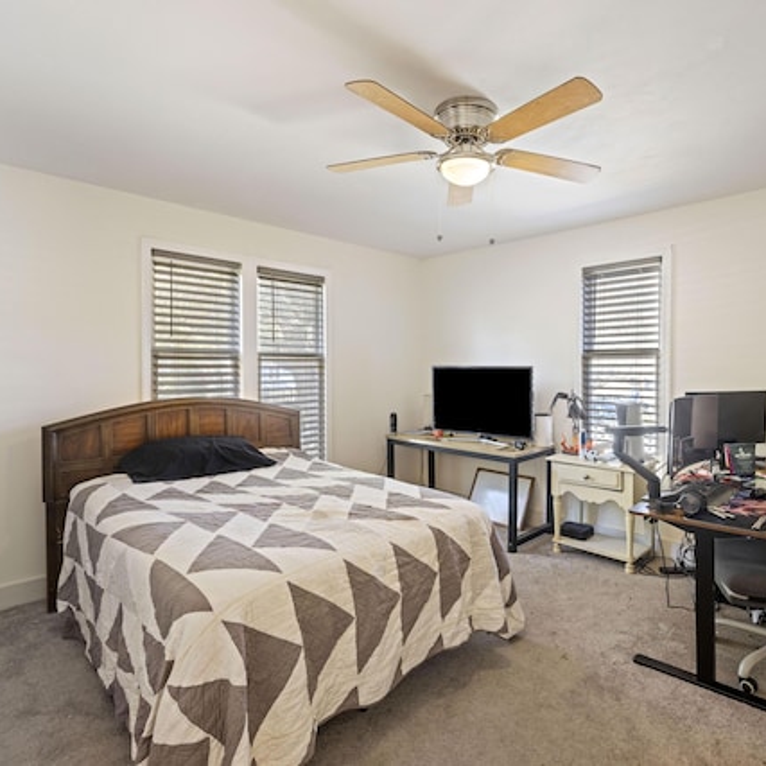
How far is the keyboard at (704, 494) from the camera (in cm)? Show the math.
Edges: (662, 492), (731, 492)
True size ≈ 34.3 cm
Size in pixels = 731 - 662 = 69 px
Focal length ≈ 500 px
Distance from the camera = focal length · true size / size in pixels = 500 · 34.3 / 69 = 248.6 cm
